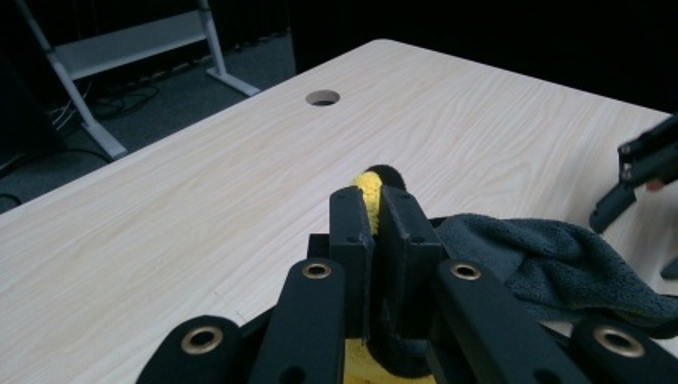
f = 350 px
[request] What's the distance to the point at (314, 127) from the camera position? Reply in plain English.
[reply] The camera sees the point at (314, 127) at a depth of 44.8cm.
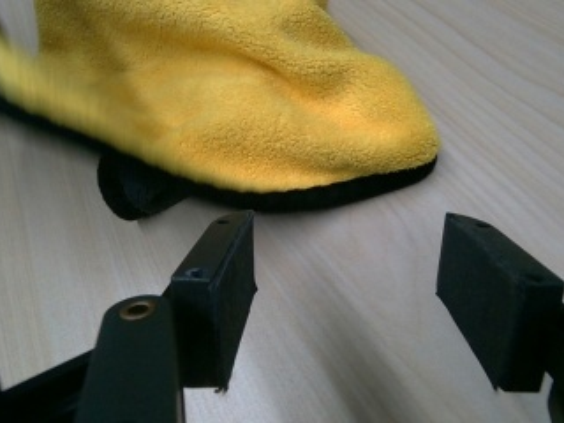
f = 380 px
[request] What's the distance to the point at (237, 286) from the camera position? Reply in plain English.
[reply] The camera sees the point at (237, 286) at a depth of 8.3cm.
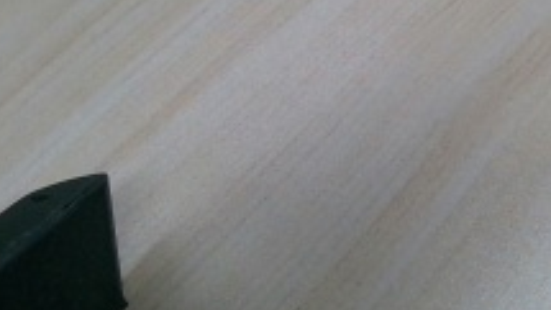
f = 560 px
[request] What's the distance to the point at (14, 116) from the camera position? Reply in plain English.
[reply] The camera sees the point at (14, 116) at a depth of 12.2cm.
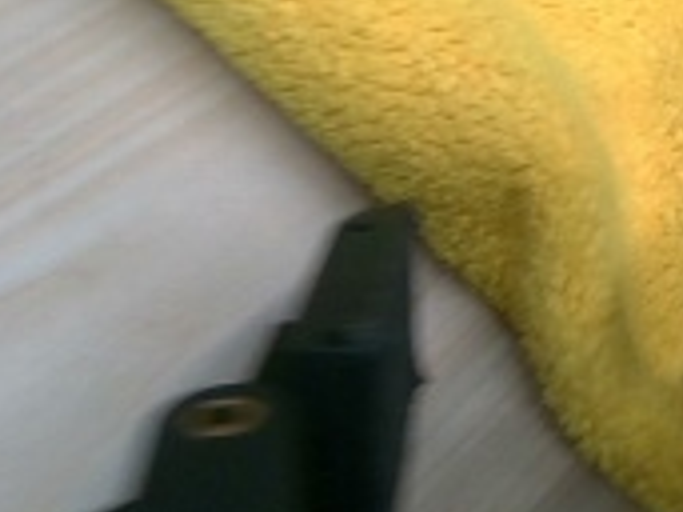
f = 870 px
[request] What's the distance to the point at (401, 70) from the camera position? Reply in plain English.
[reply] The camera sees the point at (401, 70) at a depth of 12.2cm.
